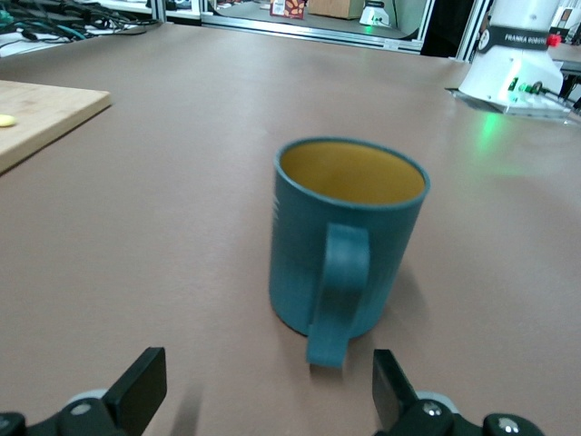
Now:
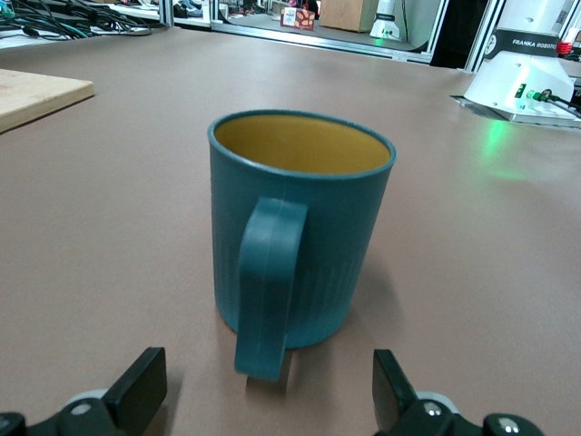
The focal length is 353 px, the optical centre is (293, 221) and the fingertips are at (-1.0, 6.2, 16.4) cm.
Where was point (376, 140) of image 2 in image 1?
[410, 165]
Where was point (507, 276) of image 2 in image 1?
[511, 268]
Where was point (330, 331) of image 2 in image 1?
[372, 324]
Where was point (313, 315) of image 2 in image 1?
[361, 312]
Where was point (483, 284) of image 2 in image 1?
[491, 276]
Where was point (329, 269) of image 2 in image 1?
[377, 275]
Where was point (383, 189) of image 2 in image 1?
[418, 210]
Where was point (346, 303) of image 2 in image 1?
[384, 300]
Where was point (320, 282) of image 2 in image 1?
[370, 286]
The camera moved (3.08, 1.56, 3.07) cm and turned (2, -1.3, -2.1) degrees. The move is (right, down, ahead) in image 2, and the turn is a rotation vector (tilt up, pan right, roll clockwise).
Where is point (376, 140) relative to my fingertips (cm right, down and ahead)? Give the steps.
Same point in image 1: (410, 165)
Lens distortion: small
Without the rotation = (410, 165) rotated by (-2, 1.3, 2.1) degrees = (420, 182)
Disparity in x = 420 - 376 = 44 px
Pixels from centre = 420 - 293 = 127 px
Depth = (focal length × move right - pixels from centre × move ahead) / disparity = (353 × 3.08 - 127 × 3.07) / 44 = (1087.24 - 389.89) / 44 = 697.35 / 44 = 15.8 cm
Right of the camera = (x - centre x) × depth / focal length = (376 - 293) × 15.8 / 353 = 3.7 cm
Down from the camera = (y - centre y) × depth / focal length = (140 - 221) × 15.8 / 353 = -3.6 cm
Offset = (right, down, depth) - fingertips = (3.7, -3.6, 15.8) - (-1.0, 6.2, 16.4) = (4.7, -9.8, -0.6) cm
Would the fingertips close on that exact spot? no
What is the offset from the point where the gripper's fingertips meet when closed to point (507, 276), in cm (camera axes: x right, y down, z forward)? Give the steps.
Same point in image 1: (511, 268)
Lens distortion: small, but the parallax is too slight for a reliable depth
Estimated depth ≈ 24.5 cm
Right of the camera = (x - centre x) × depth / focal length = (507 - 293) × 24.5 / 353 = 14.9 cm
Down from the camera = (y - centre y) × depth / focal length = (276 - 221) × 24.5 / 353 = 3.8 cm
Offset = (right, down, depth) - fingertips = (14.9, 3.8, 24.5) - (-1.0, 6.2, 16.4) = (15.9, -2.4, 8.1) cm
Would the fingertips close on that exact spot? no
